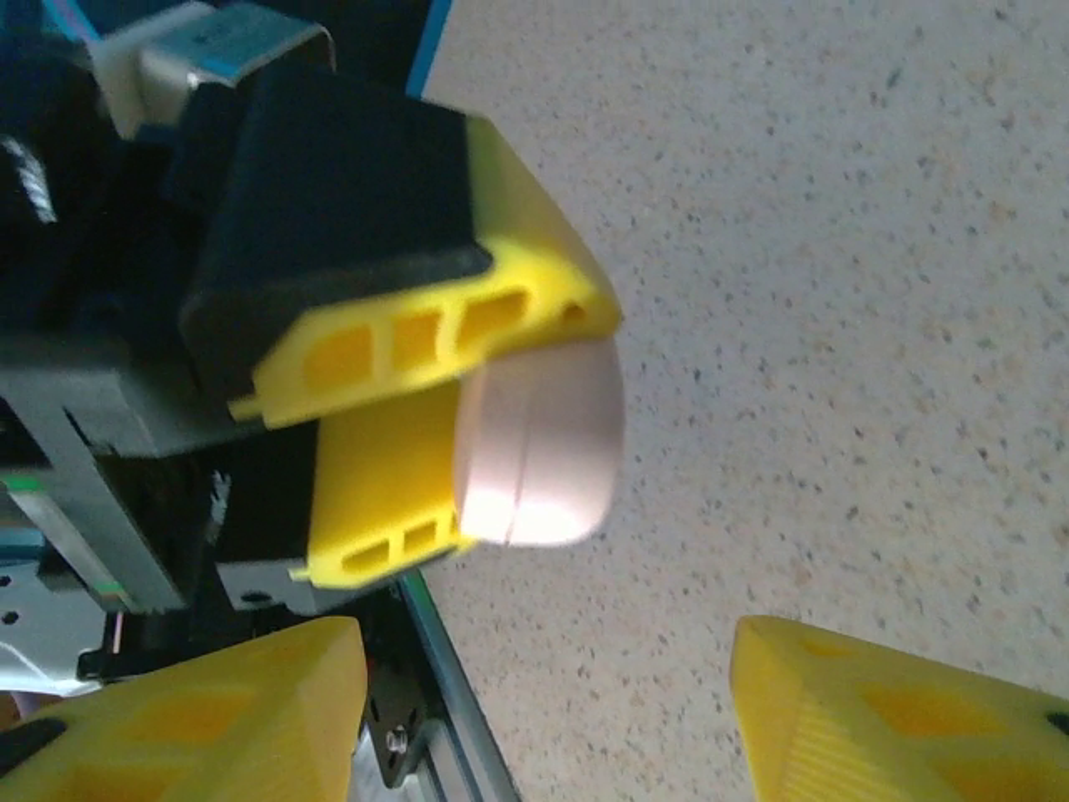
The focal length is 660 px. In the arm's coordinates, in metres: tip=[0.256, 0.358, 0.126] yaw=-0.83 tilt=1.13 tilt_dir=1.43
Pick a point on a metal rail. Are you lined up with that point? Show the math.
Metal rail: at (443, 685)
Spot straight below the gripper: (927, 634)
Gap right in the picture ~ -0.250 m
Gap up in the picture ~ -0.027 m
Picture right, in the arm's axes = (cos(yaw), sin(yaw)) = (cos(-0.83), sin(-0.83)) = (0.675, -0.738)
Picture up, in the arm's axes = (-sin(yaw), cos(yaw)) = (0.738, 0.675)
Move = gap right * picture right + gap up * picture up = -0.250 * (0.675, -0.738) + (-0.027) * (0.738, 0.675) = (-0.189, 0.166) m
Target = tip + move = (0.256, 0.358) + (-0.189, 0.166) = (0.067, 0.524) m
Length of the move = sqrt((-0.189)**2 + 0.166**2) = 0.252 m
Lined up (within 0.02 m)? 0.252 >= 0.02, so no
